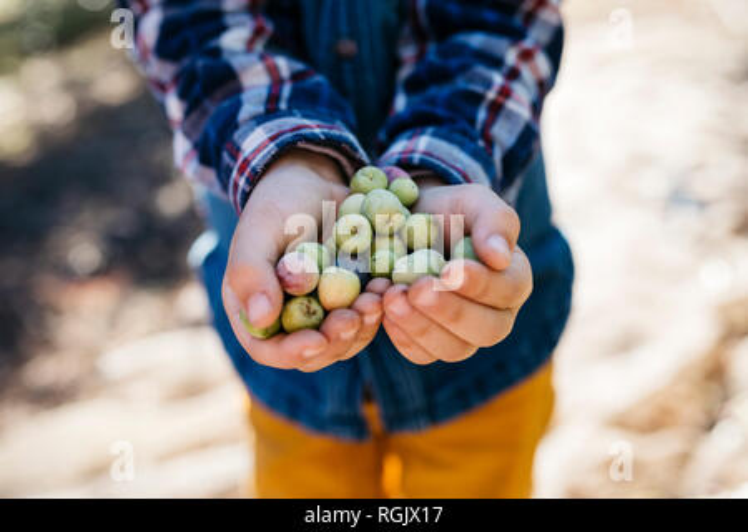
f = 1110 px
**What's the z-distance of the yellow trousers located at (409, 454) from the camera, in centimeters? A rough figure will do.**
93 cm.

